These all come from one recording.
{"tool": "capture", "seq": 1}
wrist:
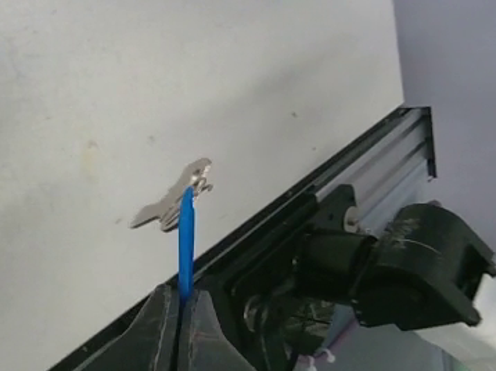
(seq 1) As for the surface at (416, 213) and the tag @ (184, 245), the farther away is the surface at (416, 213).
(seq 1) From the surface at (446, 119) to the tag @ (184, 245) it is 60.7 cm.
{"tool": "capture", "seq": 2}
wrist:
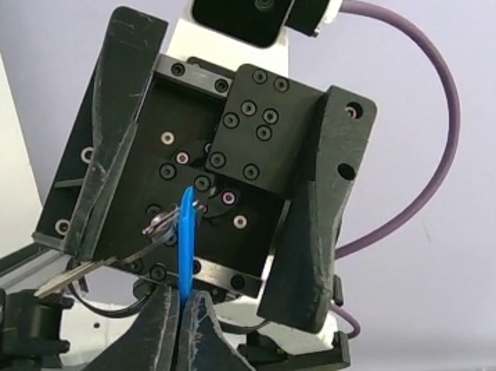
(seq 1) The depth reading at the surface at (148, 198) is 34.8 cm.
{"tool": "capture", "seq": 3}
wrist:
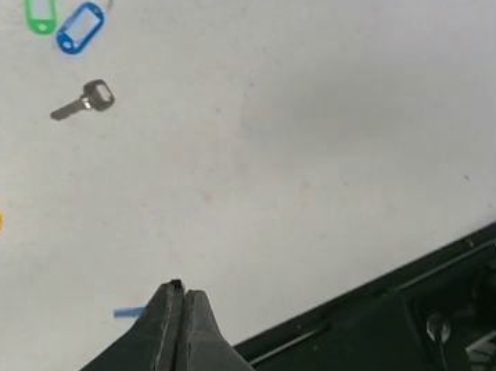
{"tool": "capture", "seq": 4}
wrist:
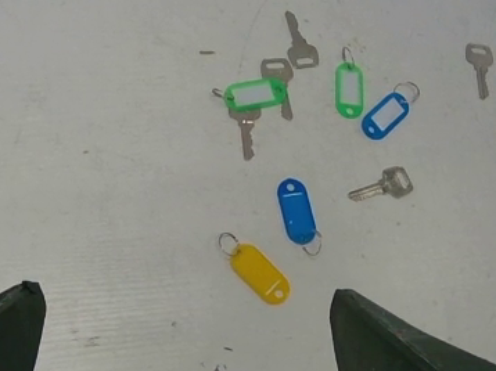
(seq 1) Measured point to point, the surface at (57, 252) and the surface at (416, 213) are 26.4 cm apart.
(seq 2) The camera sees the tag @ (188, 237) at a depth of 14.8 cm.
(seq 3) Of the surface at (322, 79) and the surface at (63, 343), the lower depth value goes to the surface at (63, 343).
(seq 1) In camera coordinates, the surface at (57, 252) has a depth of 29.6 cm.
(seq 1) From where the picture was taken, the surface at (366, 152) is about 57.7 cm away.
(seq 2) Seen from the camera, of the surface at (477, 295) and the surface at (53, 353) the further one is the surface at (477, 295).
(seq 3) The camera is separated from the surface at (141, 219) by 42.7 cm.
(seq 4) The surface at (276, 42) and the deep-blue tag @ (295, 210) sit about 14.0 cm from each other.
